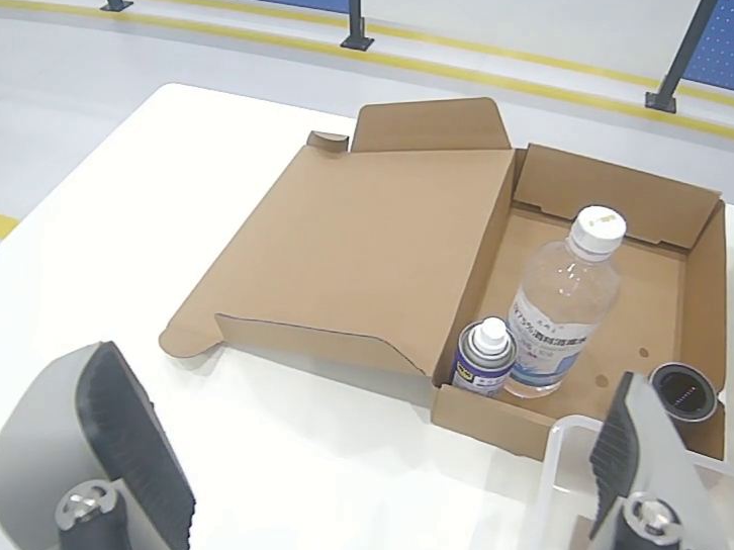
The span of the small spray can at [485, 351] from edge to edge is 4.0 centimetres.
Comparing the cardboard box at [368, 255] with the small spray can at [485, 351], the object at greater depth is the cardboard box.
